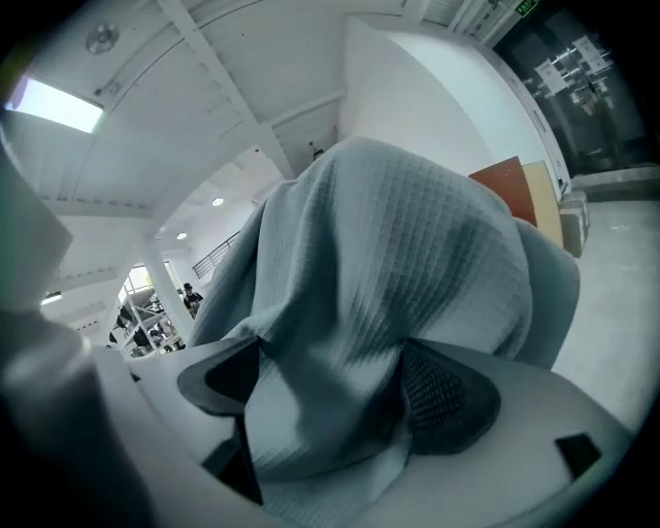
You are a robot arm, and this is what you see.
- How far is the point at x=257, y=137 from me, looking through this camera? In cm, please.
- 155.8 cm
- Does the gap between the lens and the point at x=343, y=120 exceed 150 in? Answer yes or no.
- no
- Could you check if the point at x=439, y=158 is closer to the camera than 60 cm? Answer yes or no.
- no
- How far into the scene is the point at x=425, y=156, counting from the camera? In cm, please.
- 116.9 cm
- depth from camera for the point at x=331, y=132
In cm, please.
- 251.4 cm
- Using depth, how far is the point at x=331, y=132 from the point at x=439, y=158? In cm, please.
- 238.8 cm
